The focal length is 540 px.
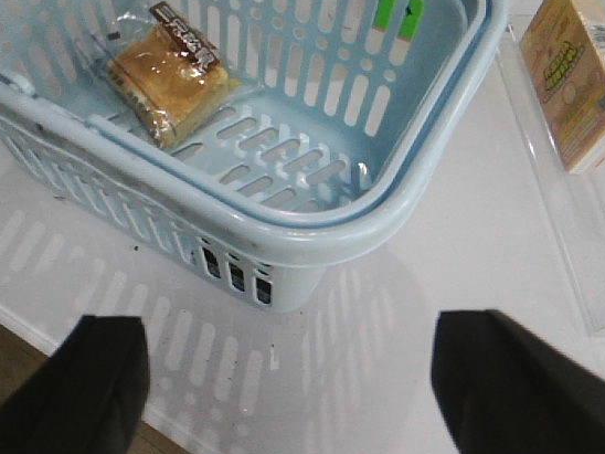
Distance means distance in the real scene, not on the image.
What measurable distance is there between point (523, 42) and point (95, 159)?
447 millimetres

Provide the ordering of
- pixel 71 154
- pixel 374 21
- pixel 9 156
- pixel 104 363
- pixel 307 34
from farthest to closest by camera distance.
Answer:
pixel 9 156 > pixel 307 34 > pixel 374 21 > pixel 71 154 > pixel 104 363

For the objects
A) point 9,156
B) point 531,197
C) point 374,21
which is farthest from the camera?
point 531,197

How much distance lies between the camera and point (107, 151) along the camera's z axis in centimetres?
23.0

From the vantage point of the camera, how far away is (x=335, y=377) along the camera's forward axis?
0.378 metres

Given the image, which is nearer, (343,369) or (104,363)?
(104,363)

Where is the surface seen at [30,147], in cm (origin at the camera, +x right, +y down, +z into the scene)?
(-17.9, -5.2, 35.1)

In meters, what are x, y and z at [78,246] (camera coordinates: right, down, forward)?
(-0.167, 0.015, 0.401)

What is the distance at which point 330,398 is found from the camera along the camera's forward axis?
1.219 ft

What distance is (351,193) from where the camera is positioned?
1.447ft

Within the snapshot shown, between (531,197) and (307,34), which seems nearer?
(307,34)

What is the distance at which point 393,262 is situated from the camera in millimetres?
423

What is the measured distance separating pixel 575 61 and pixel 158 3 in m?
0.340

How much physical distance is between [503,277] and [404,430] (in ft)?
0.465

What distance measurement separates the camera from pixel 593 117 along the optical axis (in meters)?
0.436

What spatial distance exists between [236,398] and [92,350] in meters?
0.287

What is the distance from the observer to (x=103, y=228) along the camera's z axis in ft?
1.345

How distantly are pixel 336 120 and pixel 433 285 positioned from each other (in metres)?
0.153

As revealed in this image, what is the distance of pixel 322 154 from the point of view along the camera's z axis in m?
0.457

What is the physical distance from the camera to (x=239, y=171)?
17.37 inches

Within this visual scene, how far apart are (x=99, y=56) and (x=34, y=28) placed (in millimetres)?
75

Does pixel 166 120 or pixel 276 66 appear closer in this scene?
pixel 166 120

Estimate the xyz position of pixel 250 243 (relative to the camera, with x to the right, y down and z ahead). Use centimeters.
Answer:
(-2.1, 0.7, 22.0)
